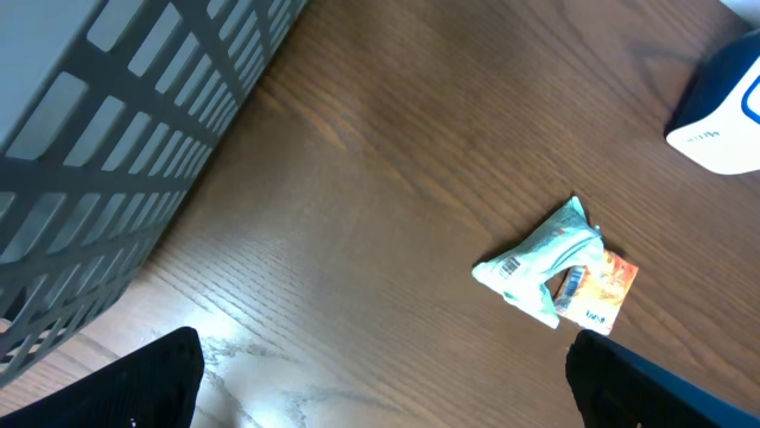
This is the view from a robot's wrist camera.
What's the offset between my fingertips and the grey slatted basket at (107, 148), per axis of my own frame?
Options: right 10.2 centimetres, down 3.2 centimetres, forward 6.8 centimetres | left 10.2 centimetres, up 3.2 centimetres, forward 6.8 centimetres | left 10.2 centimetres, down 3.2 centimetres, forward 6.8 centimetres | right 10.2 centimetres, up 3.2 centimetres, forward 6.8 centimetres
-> left 10.2 centimetres, up 3.2 centimetres, forward 6.8 centimetres
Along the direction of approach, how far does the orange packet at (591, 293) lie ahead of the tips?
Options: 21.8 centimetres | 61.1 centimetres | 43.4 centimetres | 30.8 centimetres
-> 21.8 centimetres
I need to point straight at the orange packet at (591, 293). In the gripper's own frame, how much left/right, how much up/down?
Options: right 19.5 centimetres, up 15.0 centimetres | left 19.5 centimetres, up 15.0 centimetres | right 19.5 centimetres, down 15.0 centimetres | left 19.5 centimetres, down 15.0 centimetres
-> right 19.5 centimetres, down 15.0 centimetres
